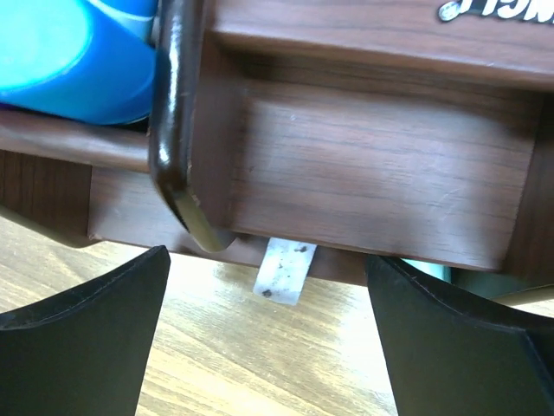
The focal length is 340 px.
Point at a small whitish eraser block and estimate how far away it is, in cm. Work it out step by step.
Position in the image: (287, 259)
Opposite edges: (262, 262), (306, 276)
Size in pixels = sqrt((306 - 262)**2 + (276 - 262)**2) = 46 px
Actual size ~ 2.0 cm
Distance from the camera = focal length * actual size / size in pixels = 340 * 2.0 / 46 = 14.8 cm
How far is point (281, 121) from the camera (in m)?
0.104
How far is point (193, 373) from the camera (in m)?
0.213
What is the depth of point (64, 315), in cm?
7.8
